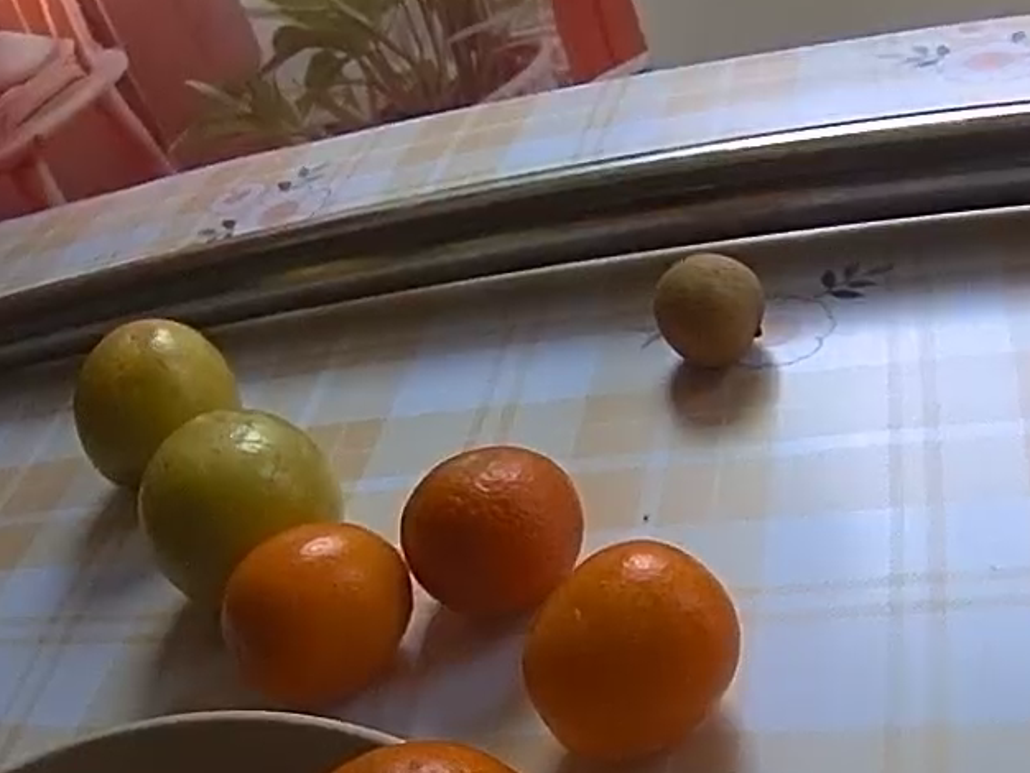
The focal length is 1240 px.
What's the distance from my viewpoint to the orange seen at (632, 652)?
0.205 m
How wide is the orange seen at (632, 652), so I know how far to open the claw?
0.038 m
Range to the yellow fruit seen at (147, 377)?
0.318 m
